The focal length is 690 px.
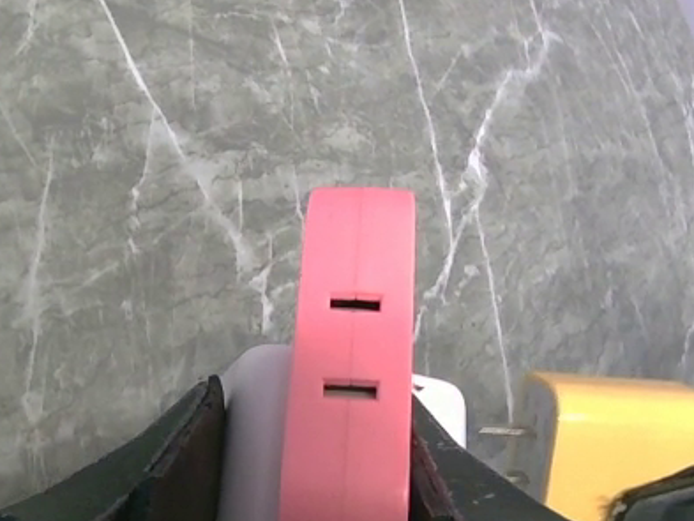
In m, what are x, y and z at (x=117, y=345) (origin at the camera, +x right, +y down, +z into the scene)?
(-0.061, 0.023, 0.182)

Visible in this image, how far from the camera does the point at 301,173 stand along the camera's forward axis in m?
0.247

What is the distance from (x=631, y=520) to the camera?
0.161 metres

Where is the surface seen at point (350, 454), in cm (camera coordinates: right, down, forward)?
(0.0, 2.6, 9.0)

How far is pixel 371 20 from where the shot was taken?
30.6 cm

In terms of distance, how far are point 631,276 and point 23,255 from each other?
1.028ft

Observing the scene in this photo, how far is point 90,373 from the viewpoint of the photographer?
0.573 ft

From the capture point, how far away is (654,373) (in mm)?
360

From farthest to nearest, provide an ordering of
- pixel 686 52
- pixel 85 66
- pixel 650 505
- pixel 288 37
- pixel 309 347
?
pixel 686 52
pixel 288 37
pixel 85 66
pixel 650 505
pixel 309 347

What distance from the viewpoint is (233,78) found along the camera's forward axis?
0.242 m

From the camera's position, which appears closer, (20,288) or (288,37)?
(20,288)

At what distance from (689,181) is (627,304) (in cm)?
16.2

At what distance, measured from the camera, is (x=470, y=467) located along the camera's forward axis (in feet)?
0.317

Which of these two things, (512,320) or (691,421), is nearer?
(691,421)

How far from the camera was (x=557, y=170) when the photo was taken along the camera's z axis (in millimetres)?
365

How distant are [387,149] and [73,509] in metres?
0.221

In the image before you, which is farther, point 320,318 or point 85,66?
point 85,66

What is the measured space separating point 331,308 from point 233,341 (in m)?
0.114

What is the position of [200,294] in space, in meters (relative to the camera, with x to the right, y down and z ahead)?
(-0.043, 0.010, 0.204)

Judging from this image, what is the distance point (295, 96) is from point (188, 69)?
4.3 centimetres

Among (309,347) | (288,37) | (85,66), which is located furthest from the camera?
(288,37)

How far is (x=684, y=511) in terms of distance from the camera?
160mm

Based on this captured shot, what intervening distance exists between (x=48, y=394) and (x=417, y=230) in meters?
0.157
